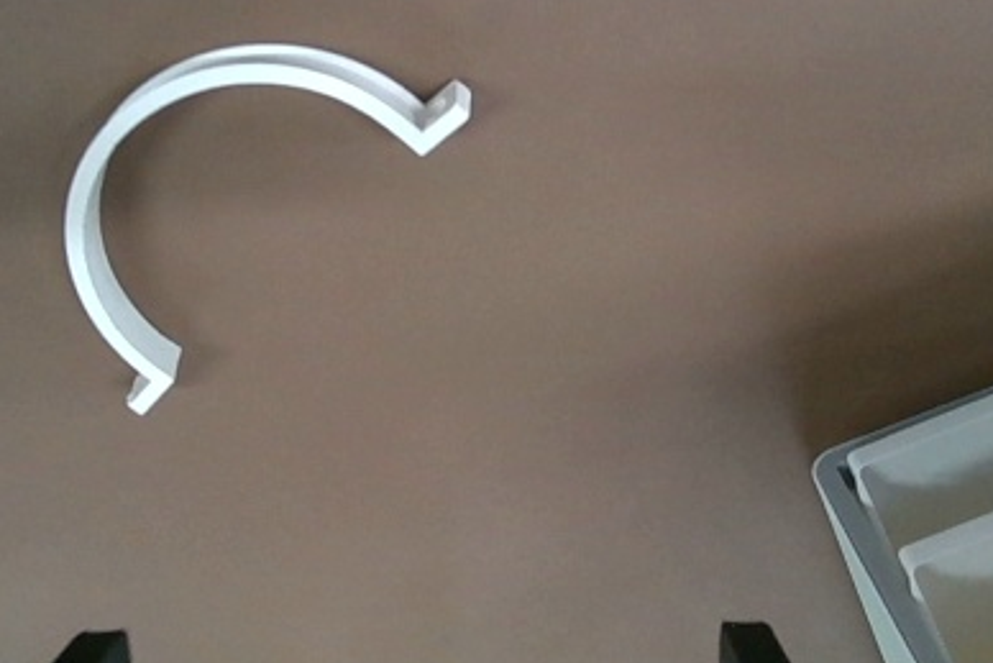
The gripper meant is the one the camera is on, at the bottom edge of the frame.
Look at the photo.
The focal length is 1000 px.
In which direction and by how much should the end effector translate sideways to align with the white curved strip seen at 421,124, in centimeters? From here, 1.8 centimeters left.
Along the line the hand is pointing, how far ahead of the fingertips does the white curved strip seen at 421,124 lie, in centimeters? Approximately 22.0 centimeters.
